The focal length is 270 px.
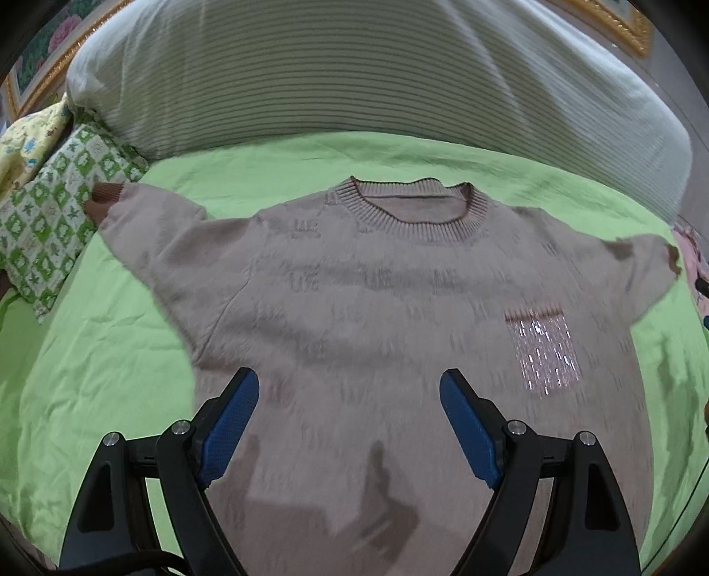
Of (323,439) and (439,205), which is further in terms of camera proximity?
(439,205)

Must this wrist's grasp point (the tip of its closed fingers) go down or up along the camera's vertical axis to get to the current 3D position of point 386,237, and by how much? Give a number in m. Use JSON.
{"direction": "up", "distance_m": 0.097}

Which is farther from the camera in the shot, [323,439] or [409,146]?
[409,146]

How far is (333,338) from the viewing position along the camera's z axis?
0.231 meters

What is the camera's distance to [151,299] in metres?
0.254

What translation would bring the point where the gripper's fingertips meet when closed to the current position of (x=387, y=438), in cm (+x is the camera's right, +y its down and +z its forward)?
(2.8, 7.6, 5.9)

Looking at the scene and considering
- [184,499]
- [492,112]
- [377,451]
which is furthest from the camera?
[492,112]

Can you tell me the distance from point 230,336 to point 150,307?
0.393ft

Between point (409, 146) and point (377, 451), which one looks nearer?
point (377, 451)

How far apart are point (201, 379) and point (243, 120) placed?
374mm

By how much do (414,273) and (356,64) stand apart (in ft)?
0.888

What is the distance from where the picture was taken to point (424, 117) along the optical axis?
30.3 cm

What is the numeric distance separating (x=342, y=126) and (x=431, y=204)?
0.166 meters

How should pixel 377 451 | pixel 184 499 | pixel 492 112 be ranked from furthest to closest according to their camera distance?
pixel 492 112 > pixel 377 451 > pixel 184 499

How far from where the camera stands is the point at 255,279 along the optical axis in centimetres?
26.4

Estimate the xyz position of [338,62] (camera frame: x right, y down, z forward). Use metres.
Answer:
(-0.016, -0.288, 0.246)

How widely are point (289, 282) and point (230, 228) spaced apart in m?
0.114

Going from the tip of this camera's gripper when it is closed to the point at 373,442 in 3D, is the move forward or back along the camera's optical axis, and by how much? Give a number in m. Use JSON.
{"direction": "forward", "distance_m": 0.058}

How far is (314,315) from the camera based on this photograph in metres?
0.242

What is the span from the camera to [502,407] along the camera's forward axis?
0.197 meters

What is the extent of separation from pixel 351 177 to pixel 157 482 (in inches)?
15.50

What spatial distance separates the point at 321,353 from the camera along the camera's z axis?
224 millimetres

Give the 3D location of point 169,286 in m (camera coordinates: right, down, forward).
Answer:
(-0.208, -0.009, 0.261)

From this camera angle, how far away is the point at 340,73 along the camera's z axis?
10.21 inches

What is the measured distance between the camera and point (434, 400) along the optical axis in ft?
0.667

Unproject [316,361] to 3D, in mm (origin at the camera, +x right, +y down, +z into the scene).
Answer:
(-29, 55, 221)

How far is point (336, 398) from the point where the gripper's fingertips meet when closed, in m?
0.090
